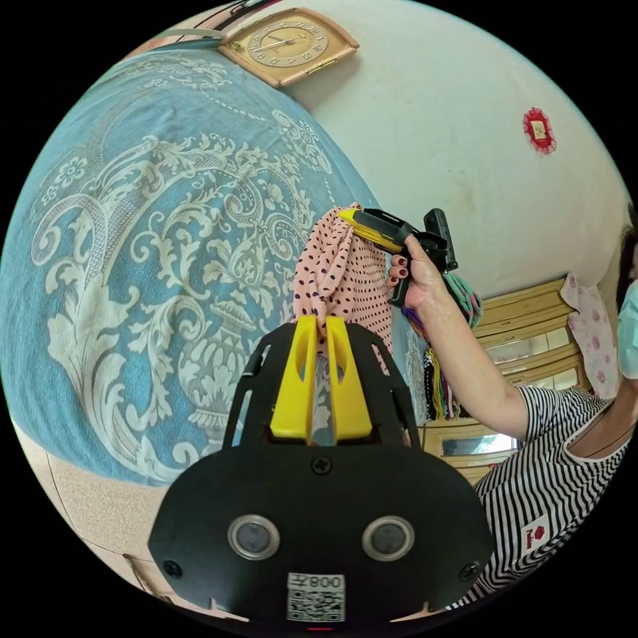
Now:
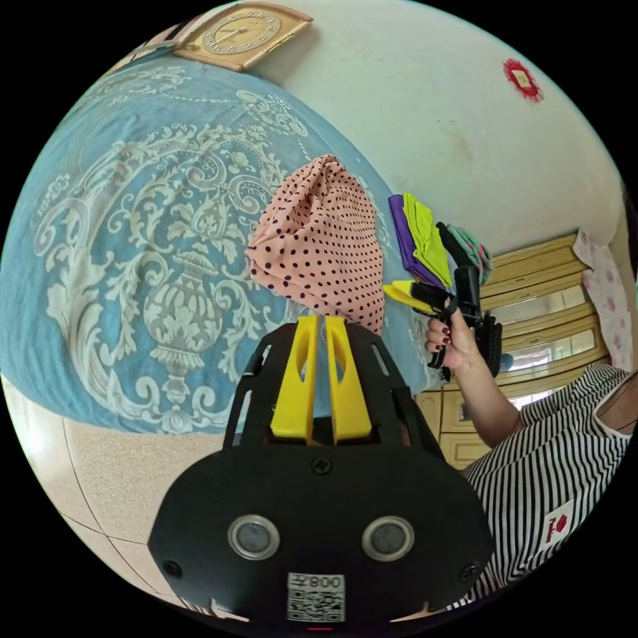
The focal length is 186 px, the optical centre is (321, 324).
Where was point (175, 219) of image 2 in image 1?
[212, 258]
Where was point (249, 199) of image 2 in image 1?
[283, 243]
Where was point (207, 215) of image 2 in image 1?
[245, 258]
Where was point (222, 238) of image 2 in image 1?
[259, 288]
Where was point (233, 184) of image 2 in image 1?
[269, 223]
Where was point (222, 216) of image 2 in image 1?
[259, 261]
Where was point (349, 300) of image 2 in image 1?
hidden
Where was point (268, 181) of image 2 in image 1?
[299, 223]
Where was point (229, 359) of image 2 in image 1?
hidden
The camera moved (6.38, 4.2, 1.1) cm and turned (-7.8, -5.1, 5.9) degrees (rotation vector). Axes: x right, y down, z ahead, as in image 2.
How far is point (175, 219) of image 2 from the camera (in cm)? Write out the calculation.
Same point in image 1: (212, 258)
Lens distortion: too large to triangulate
Depth by eye ≈ 15.6 cm
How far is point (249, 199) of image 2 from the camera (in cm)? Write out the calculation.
Same point in image 1: (283, 243)
Lens distortion: too large to triangulate
Depth by eye ≈ 23.8 cm
